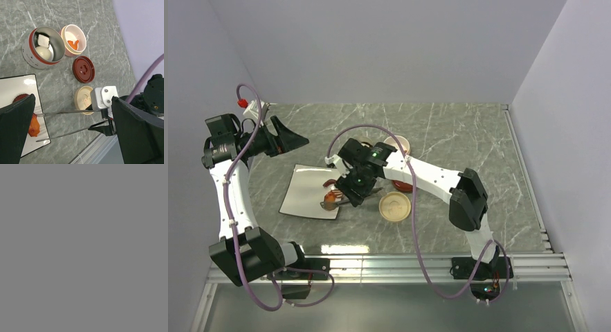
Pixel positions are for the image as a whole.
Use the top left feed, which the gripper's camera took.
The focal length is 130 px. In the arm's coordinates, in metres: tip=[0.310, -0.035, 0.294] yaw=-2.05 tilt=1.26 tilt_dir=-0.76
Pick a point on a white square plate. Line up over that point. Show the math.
White square plate: at (0, 92)
Going straight down, the gripper lands at: (7, 110)
Offset right in the image ≈ -0.027 m
Offset up in the image ≈ 0.043 m
Image right, in the arm's axes = (cos(yaw), sin(yaw)) = (cos(-2.05), sin(-2.05)) = (-0.461, -0.887)
Image up, in the arm's axes = (-sin(yaw), cos(yaw)) = (0.887, -0.461)
Move = offset right · image right + offset up · image up = -0.027 · (-0.461, -0.887) + 0.043 · (0.887, -0.461) = (0.051, 0.004) m
New position = tip + move = (0.310, -0.035) + (0.051, 0.004) = (0.361, -0.031) m
Length of the move = √(0.051² + 0.004²) = 0.051 m
Lined up to begin with (within 0.02 m)? 0.051 ≥ 0.02, so no
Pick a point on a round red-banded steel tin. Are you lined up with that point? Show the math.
Round red-banded steel tin: at (26, 55)
Going straight down, the gripper lands at: (7, 110)
Offset right in the image ≈ 0.021 m
Offset up in the image ≈ 0.159 m
Image right, in the arm's axes = (cos(yaw), sin(yaw)) = (cos(-2.05), sin(-2.05)) = (-0.461, -0.887)
Image up, in the arm's axes = (-sin(yaw), cos(yaw)) = (0.887, -0.461)
Move = offset right · image right + offset up · image up = 0.021 · (-0.461, -0.887) + 0.159 · (0.887, -0.461) = (0.131, -0.092) m
New position = tip + move = (0.310, -0.035) + (0.131, -0.092) = (0.441, -0.127) m
Length of the move = √(0.131² + (-0.092)²) = 0.160 m
Lined up (within 0.02 m)? 0.160 ≥ 0.02, so no
